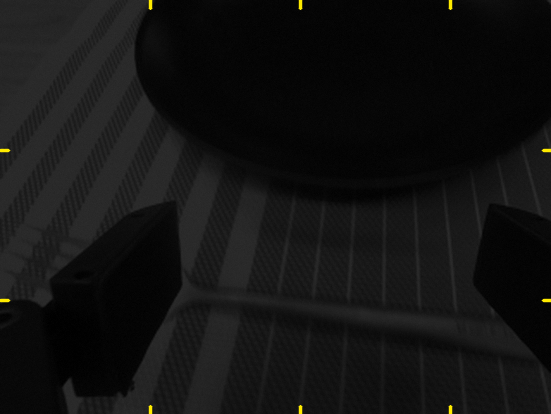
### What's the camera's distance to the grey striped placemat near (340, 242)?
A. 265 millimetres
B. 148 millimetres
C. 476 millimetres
B.

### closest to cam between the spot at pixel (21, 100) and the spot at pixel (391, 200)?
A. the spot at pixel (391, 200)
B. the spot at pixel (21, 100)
A.

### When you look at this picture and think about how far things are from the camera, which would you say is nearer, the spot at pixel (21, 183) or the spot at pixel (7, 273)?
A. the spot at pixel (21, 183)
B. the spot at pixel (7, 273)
B.

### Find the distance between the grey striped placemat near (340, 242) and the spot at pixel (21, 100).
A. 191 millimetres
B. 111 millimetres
A.

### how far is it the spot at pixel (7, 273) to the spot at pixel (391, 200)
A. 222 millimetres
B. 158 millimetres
B.

